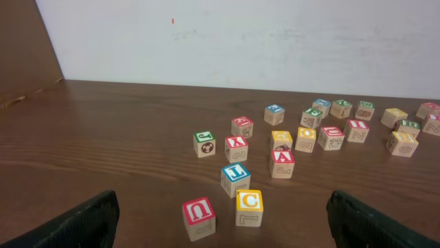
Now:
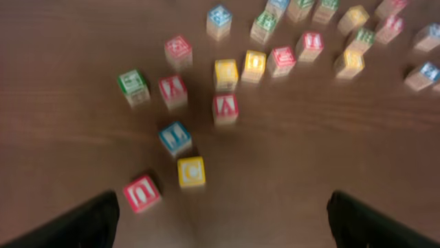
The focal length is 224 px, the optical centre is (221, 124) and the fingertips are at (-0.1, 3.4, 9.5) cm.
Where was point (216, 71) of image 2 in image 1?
[273, 136]
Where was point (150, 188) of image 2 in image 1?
[207, 207]
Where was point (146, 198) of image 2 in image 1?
[202, 215]
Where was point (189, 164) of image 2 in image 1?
[248, 194]
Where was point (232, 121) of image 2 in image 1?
[288, 174]
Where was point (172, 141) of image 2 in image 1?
[233, 175]
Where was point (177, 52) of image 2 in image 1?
[242, 122]
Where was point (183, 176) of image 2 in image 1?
[241, 203]
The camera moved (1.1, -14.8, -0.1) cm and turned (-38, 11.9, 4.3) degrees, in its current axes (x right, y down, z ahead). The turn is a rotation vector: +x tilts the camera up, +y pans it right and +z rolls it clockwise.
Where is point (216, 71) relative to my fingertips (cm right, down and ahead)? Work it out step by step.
Match in image 1: (273, 136)
Lens distortion: small
Without the rotation = (273, 136) rotated by (38, -11.9, -4.3) degrees = (224, -34)
Shift in y = -34 - 71 = -105 px
Pixels from centre = -34 - 124 = -158 px
Depth = (focal length * move down - pixels from centre * move ahead) / shift = (224 * (-14.8) - (-158) * (-0.1)) / (-105) = (-3315.2 - 15.8) / (-105) = -3331 / (-105) = 31.7 cm
Right of the camera = (x - centre x) * depth / focal length = (216 - 221) * 31.7 / 224 = -0.7 cm
Down from the camera = (y - centre y) * depth / focal length = (71 - 124) * 31.7 / 224 = -7.5 cm
Offset = (right, down, depth) - fingertips = (-0.7, -7.5, 31.7) - (-0.1, 3.4, 9.5) = (-0.6, -10.9, 22.2) cm
Between the fingers? no
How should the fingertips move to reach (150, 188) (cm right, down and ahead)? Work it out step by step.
Match in image 1: (207, 207)
Lens distortion: small
Without the rotation = (207, 207) rotated by (38, -11.9, -4.3) degrees = (159, 55)
Shift in y = 55 - 188 = -133 px
Pixels from centre = 55 - 124 = -69 px
Depth = (focal length * move down - pixels from centre * move ahead) / shift = (224 * (-14.8) - (-69) * (-0.1)) / (-133) = (-3315.2 - 6.9) / (-133) = -3322.1 / (-133) = 25.0 cm
Right of the camera = (x - centre x) * depth / focal length = (150 - 221) * 25.0 / 224 = -7.9 cm
Down from the camera = (y - centre y) * depth / focal length = (188 - 124) * 25.0 / 224 = 7.1 cm
Offset = (right, down, depth) - fingertips = (-7.9, 7.1, 25.0) - (-0.1, 3.4, 9.5) = (-7.8, 3.7, 15.5) cm
Between the fingers? no
